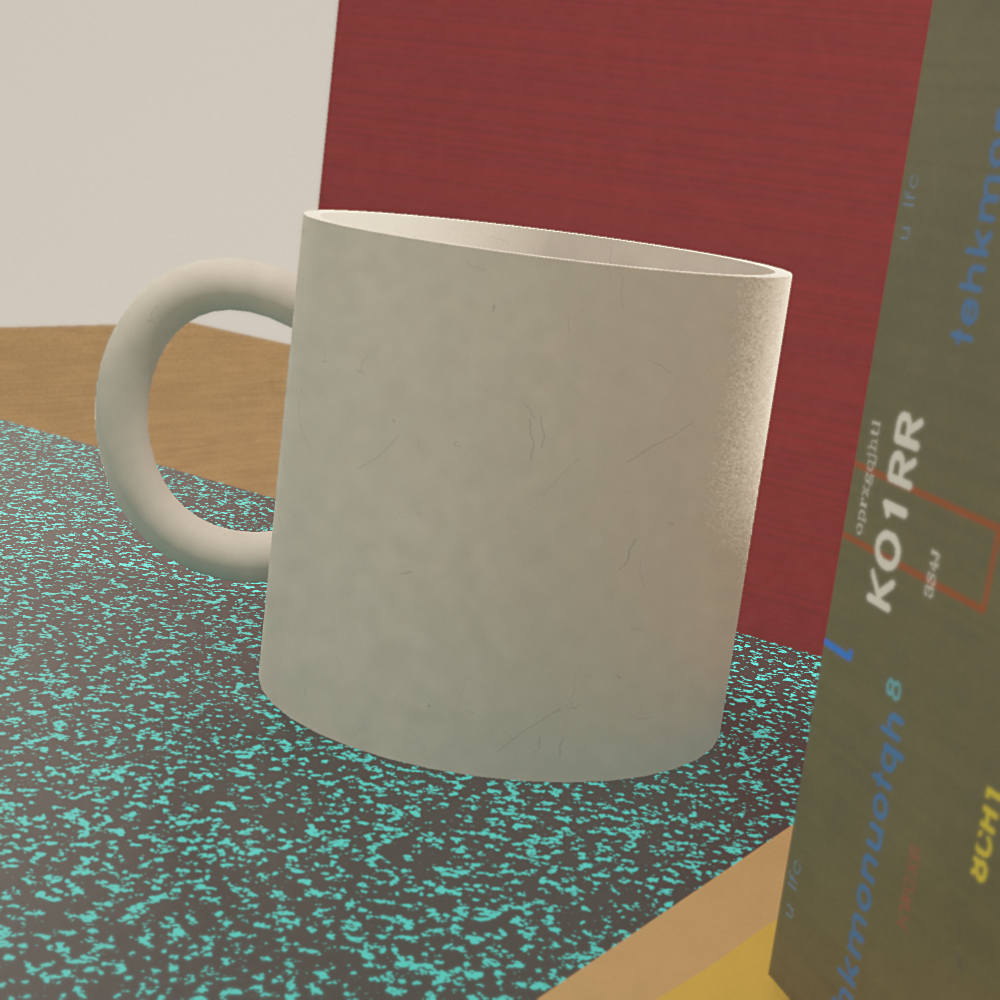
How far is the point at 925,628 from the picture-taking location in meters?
0.191

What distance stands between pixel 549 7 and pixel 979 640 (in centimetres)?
59.2

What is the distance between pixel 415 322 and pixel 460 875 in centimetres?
9.0

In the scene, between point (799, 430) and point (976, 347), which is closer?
point (976, 347)

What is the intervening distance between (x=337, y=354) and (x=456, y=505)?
0.034 metres

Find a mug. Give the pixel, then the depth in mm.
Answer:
(485, 486), 279 mm

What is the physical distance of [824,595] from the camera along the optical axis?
68.3 cm

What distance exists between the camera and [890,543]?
199 millimetres

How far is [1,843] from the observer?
0.791 feet

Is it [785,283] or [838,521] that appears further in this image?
[838,521]

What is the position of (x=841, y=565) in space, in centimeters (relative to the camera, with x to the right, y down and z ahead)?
(4.2, 0.8, 21.0)

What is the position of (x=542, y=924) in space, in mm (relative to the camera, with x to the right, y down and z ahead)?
(6, 59, 237)

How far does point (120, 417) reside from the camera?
0.320 metres

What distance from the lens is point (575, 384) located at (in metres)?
0.275

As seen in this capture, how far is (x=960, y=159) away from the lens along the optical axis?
189mm

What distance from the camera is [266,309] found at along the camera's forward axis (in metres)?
0.316

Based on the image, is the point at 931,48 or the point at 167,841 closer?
the point at 931,48
